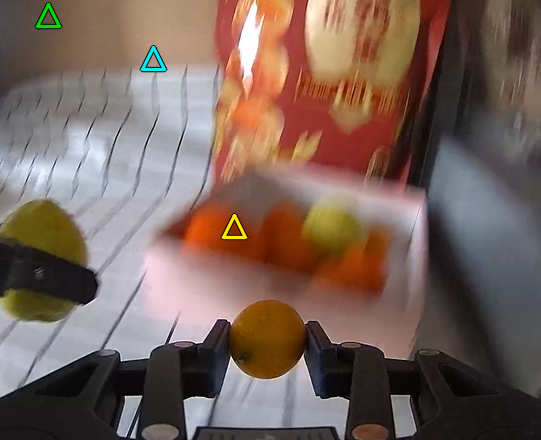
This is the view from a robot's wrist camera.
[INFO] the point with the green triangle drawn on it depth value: 44.3 centimeters
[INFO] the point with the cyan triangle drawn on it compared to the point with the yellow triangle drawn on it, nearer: the point with the yellow triangle drawn on it
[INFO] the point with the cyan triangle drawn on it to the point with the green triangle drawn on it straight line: 22.9 centimeters
